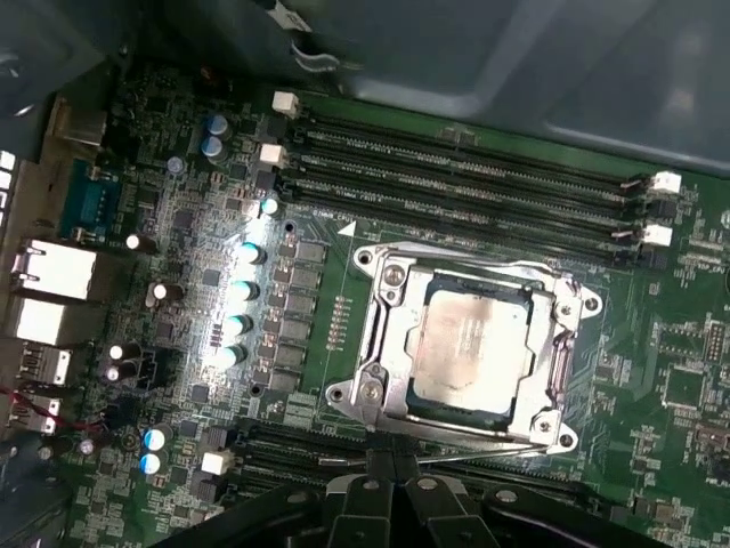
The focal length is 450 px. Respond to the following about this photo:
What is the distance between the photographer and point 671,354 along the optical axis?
187 millimetres

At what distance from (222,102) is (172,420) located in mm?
132

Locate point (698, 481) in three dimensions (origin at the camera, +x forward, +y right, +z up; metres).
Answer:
(0.186, 0.139, -0.083)

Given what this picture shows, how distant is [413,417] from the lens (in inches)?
7.03

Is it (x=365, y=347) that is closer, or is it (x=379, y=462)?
(x=379, y=462)

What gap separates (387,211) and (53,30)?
120 millimetres

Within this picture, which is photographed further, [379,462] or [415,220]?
[415,220]

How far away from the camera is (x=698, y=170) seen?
189mm

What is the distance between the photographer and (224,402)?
18.3 centimetres

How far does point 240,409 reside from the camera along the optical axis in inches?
7.20

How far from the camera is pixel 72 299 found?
0.522 feet

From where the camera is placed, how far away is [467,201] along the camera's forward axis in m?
0.184

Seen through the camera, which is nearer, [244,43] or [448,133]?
[244,43]

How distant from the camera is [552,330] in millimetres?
179

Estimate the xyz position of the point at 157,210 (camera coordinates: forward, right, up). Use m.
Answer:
(0.185, -0.084, 0.029)

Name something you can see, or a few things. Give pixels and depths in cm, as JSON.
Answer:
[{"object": "cpu", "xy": [470, 348], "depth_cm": 17.7}]

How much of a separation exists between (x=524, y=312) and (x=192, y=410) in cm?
13.9

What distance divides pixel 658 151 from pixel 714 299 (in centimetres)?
6.7
